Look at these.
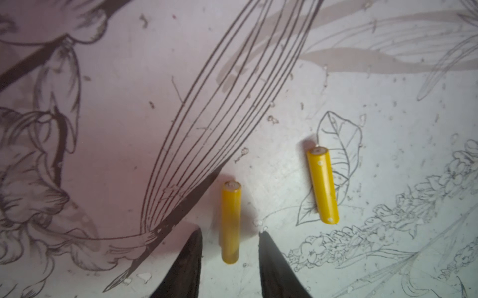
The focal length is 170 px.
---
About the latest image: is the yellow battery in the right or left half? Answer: right
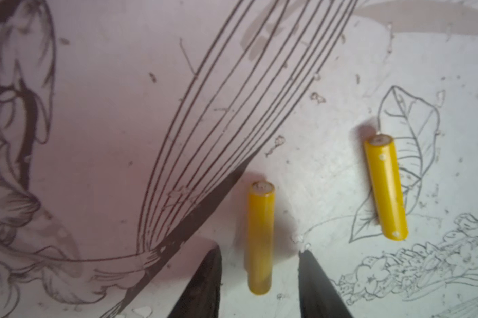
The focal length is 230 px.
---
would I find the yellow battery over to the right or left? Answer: right
